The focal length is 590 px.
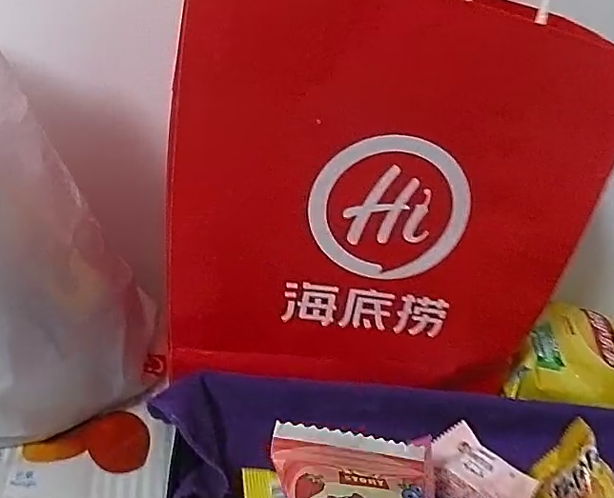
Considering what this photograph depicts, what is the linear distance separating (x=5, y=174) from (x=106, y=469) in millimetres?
180

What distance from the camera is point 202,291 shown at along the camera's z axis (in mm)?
322

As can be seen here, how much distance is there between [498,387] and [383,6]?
26.3 centimetres

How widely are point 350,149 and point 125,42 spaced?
179 millimetres

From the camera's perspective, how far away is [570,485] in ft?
0.935

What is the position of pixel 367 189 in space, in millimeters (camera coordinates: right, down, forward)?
(30, -31, 298)

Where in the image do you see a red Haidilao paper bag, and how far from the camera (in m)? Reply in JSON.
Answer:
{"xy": [381, 186], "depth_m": 0.297}

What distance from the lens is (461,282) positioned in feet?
1.075

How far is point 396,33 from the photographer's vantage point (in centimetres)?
25.5

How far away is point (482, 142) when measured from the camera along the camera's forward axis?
28.4cm

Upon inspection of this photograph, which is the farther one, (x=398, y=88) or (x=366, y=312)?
(x=366, y=312)

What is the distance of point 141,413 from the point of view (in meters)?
0.357

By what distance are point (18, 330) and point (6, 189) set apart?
0.072 m

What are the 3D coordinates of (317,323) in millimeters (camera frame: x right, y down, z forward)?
(6, 43, 339)

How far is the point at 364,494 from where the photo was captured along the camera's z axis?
112 millimetres

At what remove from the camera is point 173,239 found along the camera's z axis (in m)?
0.303

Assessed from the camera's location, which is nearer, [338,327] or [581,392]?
[338,327]

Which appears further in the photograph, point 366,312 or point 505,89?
point 366,312
